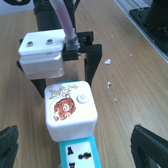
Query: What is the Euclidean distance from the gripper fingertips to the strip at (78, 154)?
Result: Roughly 10 cm.
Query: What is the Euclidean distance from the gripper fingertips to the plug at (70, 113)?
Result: Roughly 5 cm.
